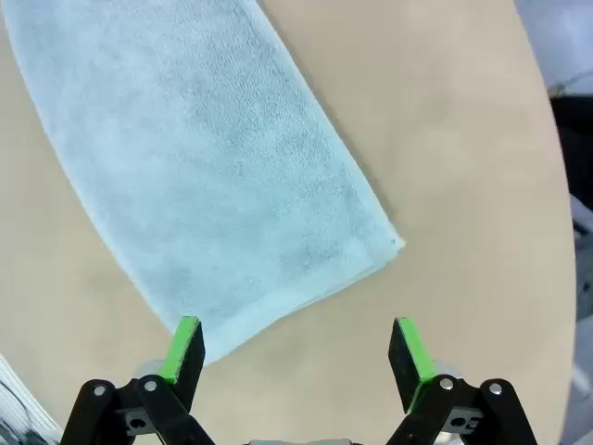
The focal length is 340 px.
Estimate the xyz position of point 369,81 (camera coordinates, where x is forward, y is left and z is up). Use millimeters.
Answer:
(189, -44, 91)

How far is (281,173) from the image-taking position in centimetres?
20.5

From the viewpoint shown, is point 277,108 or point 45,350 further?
point 45,350

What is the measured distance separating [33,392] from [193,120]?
369mm

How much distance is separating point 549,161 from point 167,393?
27.8 cm

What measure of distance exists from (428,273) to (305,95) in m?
0.146

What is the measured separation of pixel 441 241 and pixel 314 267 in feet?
0.295

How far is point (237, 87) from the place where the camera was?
7.44 inches

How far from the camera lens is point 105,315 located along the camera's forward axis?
9.33 inches

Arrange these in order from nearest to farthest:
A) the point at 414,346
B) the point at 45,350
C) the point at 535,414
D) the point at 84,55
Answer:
1. the point at 414,346
2. the point at 84,55
3. the point at 45,350
4. the point at 535,414

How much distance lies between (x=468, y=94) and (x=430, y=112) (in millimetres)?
32

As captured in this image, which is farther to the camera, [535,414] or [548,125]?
[535,414]

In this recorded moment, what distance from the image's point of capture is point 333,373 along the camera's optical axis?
249 millimetres

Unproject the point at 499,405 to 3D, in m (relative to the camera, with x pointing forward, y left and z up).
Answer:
(0.085, -0.066, -0.057)

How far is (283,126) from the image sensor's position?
7.73 inches

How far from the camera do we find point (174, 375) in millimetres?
105

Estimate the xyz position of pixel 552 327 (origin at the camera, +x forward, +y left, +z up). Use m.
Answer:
(0.244, -0.242, -0.094)

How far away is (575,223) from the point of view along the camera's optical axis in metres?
0.890

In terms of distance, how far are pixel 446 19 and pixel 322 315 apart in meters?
0.222

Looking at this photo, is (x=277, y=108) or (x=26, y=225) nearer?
(x=277, y=108)

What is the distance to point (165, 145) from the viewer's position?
19.9cm

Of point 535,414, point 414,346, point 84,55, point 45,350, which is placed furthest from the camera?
point 535,414

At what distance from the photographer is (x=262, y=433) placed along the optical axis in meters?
0.272
